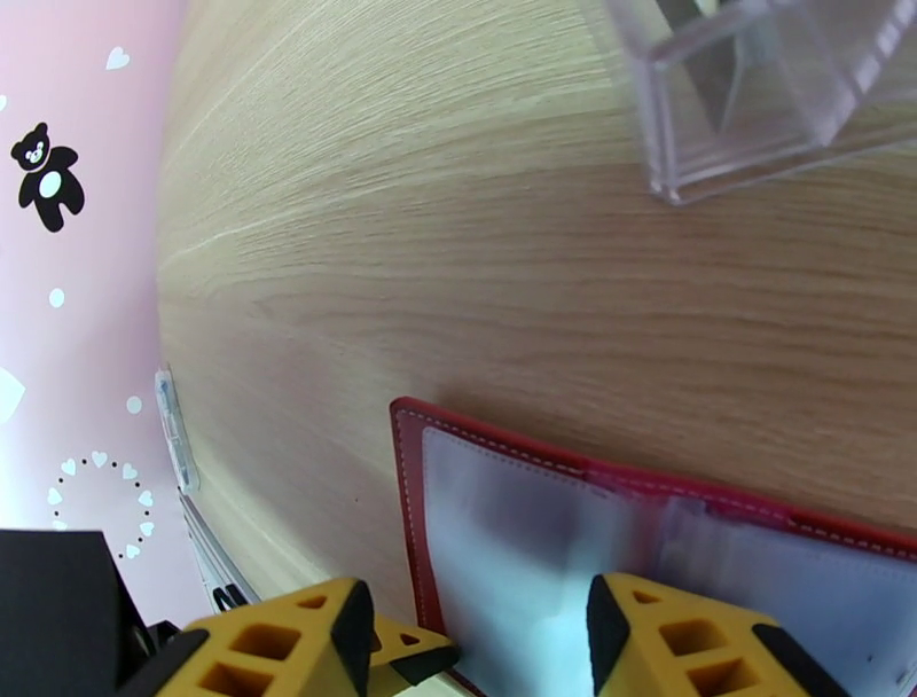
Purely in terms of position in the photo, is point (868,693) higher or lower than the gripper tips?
lower
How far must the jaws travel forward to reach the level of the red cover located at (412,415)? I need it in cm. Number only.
4.9
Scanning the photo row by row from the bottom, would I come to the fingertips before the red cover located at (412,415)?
yes
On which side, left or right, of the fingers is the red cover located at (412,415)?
left
